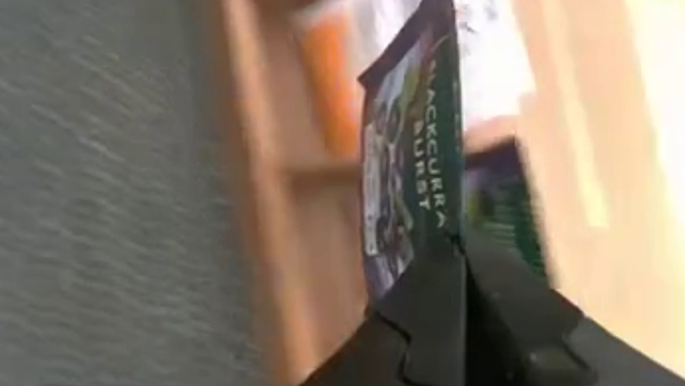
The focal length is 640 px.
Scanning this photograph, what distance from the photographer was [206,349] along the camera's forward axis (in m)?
0.238

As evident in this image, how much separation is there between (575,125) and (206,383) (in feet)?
0.694

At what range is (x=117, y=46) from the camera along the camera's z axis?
24.8 cm

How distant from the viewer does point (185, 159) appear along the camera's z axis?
0.817ft

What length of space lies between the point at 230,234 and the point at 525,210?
0.368 feet

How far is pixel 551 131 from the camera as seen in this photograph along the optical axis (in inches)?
12.30

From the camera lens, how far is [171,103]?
0.824 feet

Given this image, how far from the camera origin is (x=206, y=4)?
0.262 m

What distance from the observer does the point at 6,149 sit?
22.8 cm

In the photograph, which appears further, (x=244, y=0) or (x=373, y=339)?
(x=244, y=0)

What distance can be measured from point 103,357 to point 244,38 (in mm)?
118

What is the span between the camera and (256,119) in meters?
0.208

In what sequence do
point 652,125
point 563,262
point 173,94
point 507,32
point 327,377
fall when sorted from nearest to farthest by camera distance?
point 327,377, point 507,32, point 173,94, point 563,262, point 652,125

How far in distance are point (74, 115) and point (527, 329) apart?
207 millimetres

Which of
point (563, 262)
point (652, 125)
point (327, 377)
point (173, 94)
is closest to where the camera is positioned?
point (327, 377)

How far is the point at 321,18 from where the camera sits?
25.4cm

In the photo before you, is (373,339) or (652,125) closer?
(373,339)

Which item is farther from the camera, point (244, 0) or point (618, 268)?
point (618, 268)

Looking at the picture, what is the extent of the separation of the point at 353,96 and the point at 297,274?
0.246 ft

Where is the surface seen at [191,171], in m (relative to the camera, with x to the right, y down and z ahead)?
(-0.057, -0.009, 0.249)

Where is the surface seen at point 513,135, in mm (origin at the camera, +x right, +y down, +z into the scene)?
(55, -19, 203)

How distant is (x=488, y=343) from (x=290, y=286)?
0.412ft

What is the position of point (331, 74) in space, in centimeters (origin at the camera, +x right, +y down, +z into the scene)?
(-0.4, -4.6, 25.0)
